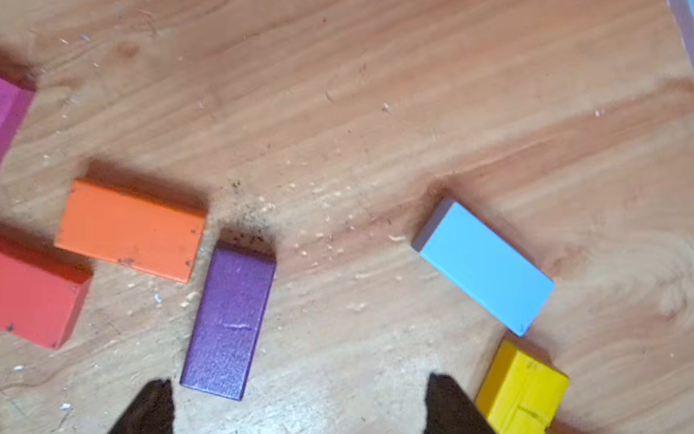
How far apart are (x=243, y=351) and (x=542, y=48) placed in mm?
201

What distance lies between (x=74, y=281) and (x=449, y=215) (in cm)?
17.3

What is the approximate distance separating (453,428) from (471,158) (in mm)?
170

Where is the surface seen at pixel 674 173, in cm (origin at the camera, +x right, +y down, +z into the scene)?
(16.7, -2.3, 25.9)

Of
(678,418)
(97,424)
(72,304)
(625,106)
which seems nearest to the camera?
(72,304)

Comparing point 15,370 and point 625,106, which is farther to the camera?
point 625,106

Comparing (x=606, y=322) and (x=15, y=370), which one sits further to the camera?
(x=606, y=322)

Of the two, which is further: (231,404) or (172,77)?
(231,404)

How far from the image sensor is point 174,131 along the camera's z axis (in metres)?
0.217

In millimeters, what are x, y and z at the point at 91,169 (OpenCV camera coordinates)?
(-122, -21, 213)

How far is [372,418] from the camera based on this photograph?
25.0cm

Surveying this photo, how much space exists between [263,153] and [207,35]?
0.060 m

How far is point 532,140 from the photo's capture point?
24.5 centimetres

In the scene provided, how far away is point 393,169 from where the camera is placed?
0.236 metres

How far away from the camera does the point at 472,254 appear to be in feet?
0.759

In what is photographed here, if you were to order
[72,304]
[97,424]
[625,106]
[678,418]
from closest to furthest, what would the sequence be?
[72,304] → [97,424] → [625,106] → [678,418]

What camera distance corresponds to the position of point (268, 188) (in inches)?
8.96

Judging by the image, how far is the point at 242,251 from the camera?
0.218 meters

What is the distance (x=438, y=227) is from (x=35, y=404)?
0.204 meters

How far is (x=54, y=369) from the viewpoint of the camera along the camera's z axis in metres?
0.223

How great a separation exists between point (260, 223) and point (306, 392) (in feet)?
0.262

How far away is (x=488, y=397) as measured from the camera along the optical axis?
0.814 feet

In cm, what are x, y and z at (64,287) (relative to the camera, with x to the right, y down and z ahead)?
(-12.6, 2.9, 20.5)
